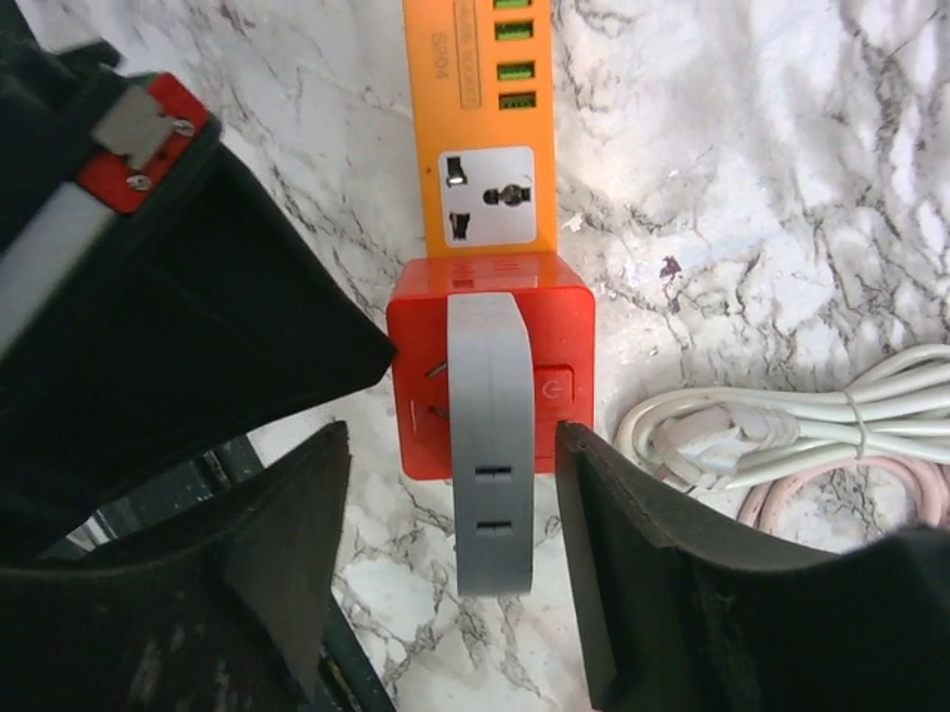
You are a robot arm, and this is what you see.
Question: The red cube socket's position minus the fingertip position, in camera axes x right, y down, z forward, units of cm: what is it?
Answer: [-0.9, -1.1, 2.0]

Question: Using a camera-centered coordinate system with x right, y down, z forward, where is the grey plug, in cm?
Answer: [0.2, 1.7, 11.6]

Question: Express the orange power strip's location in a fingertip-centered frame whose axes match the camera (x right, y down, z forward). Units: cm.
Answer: [0.6, -9.7, 5.1]

